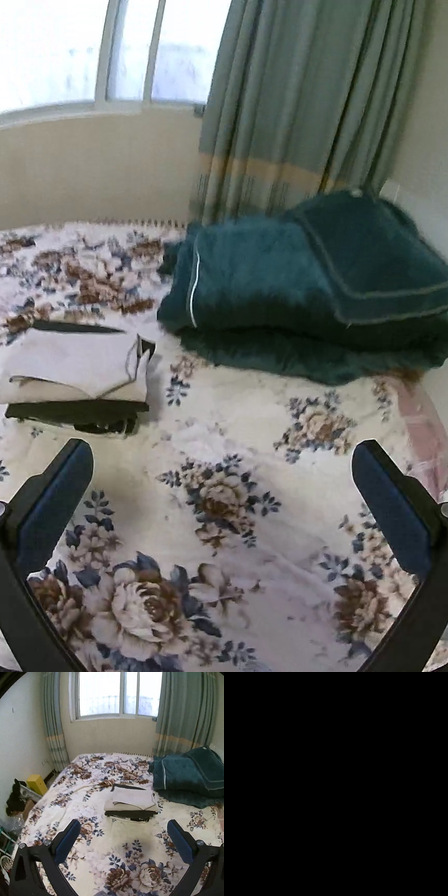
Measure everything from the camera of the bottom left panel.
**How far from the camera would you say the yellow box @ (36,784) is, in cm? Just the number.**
129.8

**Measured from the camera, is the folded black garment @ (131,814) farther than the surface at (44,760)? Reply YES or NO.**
NO

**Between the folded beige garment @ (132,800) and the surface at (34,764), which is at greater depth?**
surface at (34,764)

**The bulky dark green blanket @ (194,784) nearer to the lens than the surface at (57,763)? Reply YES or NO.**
YES

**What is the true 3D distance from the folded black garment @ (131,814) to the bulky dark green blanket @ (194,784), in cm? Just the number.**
53.0

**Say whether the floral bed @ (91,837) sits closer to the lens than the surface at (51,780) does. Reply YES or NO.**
YES

